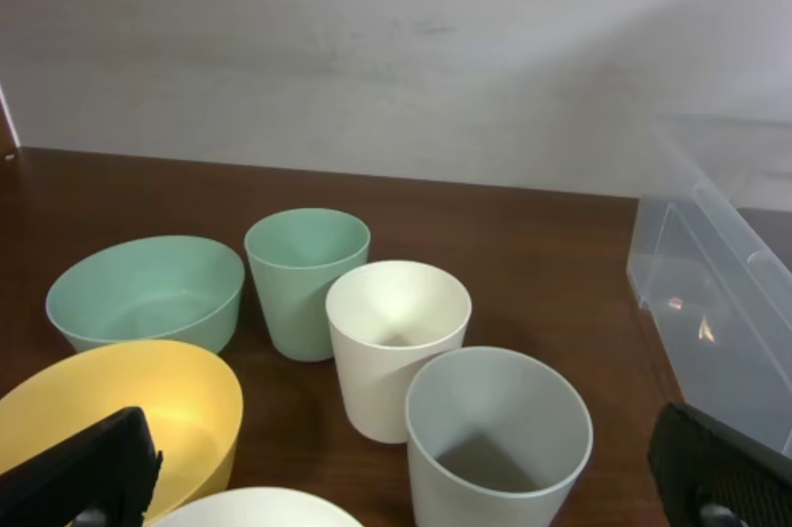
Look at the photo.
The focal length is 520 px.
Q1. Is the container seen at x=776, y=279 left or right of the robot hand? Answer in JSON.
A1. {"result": "right"}

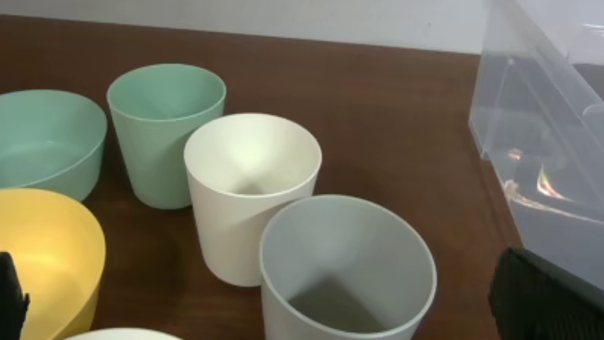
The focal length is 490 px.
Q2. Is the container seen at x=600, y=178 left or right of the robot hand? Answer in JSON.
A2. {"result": "right"}

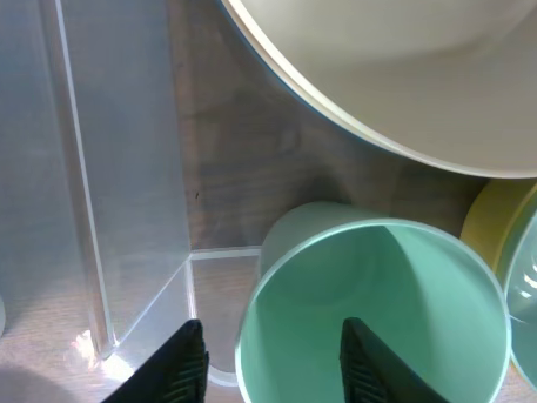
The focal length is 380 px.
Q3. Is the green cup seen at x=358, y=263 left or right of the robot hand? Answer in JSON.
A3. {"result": "right"}

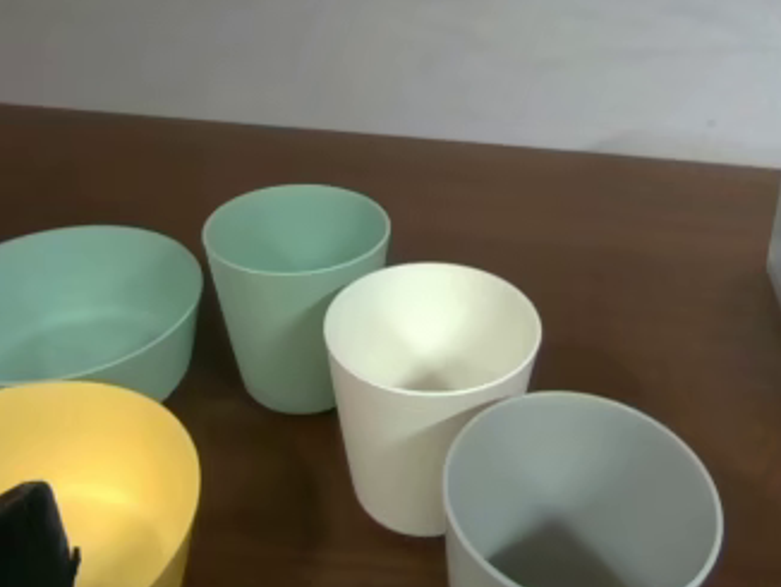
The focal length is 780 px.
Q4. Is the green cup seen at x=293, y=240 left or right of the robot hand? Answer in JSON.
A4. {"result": "left"}

